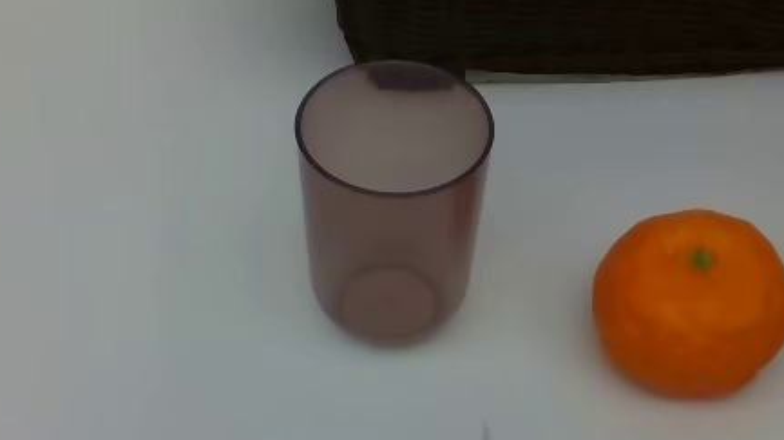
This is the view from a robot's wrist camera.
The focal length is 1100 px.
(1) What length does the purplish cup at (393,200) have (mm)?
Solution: around 111 mm
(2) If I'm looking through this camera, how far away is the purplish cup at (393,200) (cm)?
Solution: around 37 cm
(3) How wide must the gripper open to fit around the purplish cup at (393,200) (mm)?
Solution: around 64 mm
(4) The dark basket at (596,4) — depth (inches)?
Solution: around 19 in
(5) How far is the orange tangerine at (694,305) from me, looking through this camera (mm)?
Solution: around 401 mm
